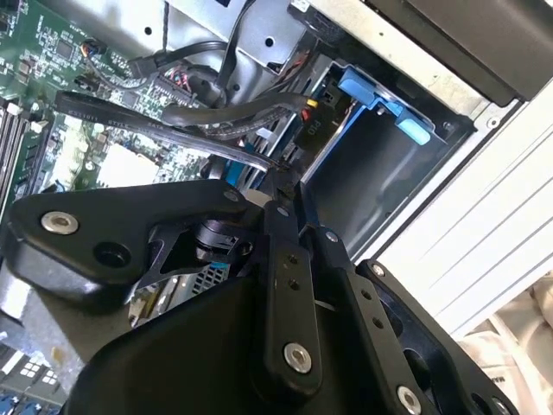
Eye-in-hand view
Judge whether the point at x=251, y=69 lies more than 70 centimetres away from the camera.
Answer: No.
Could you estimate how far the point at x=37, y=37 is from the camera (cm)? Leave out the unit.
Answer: 26.7
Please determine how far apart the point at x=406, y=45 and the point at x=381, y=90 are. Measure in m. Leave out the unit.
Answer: 0.026
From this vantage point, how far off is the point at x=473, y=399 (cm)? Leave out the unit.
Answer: 7.8
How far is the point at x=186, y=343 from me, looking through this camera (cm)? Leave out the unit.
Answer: 6.4
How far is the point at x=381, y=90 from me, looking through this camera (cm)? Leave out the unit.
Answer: 15.4
